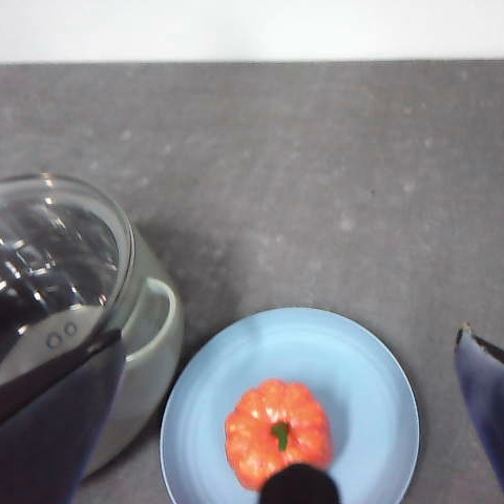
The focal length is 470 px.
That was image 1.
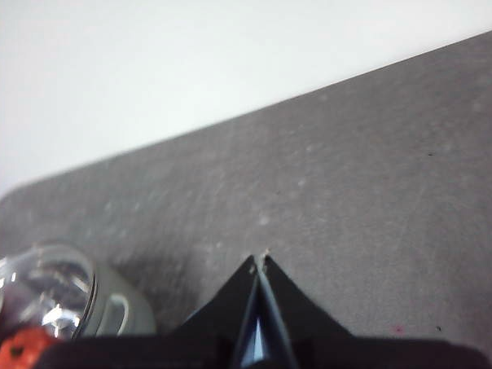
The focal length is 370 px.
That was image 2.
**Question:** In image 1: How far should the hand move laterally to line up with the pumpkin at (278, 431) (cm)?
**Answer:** Roughly 0.9 centimetres to the left.

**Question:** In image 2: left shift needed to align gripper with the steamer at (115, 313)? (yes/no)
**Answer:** Yes.

